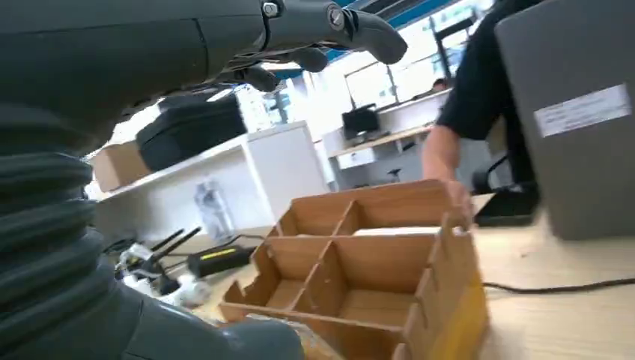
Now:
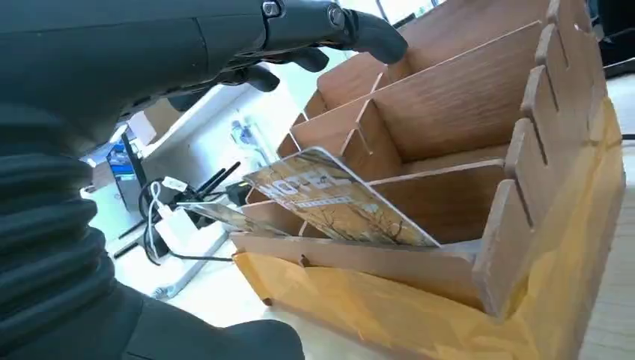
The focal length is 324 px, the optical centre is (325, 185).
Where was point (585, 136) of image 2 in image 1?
[456, 304]
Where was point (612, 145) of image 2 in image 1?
[479, 299]
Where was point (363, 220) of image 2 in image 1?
[320, 356]
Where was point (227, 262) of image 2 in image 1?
hidden
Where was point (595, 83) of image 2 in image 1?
[468, 262]
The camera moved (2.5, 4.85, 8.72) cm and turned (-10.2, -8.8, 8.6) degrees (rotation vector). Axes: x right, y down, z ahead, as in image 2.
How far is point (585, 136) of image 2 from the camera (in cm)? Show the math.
Same point in image 1: (456, 304)
Lens distortion: small
With the camera's turn undone = (456, 304) rotated by (10.2, 8.8, -8.6) degrees = (524, 224)
Parallax in y = 224 - 136 = 88 px
Pixels from centre = 224 - 185 = 39 px
Depth = (focal length * move down - pixels from centre * move ahead) / parallax = (324 * 4.85 - 39 * 8.72) / 88 = (1571.4 - 340.08) / 88 = 1231.32 / 88 = 14.0 cm
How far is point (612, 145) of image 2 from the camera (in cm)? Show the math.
Same point in image 1: (479, 299)
Lens distortion: small
With the camera's turn undone = (479, 299) rotated by (10.2, 8.8, -8.6) degrees = (550, 216)
Parallax in y = 216 - 145 = 71 px
Pixels from centre = 216 - 185 = 31 px
Depth = (focal length * move down - pixels from centre * move ahead) / parallax = (324 * 4.85 - 31 * 8.72) / 71 = (1571.4 - 270.32) / 71 = 1301.08 / 71 = 18.3 cm
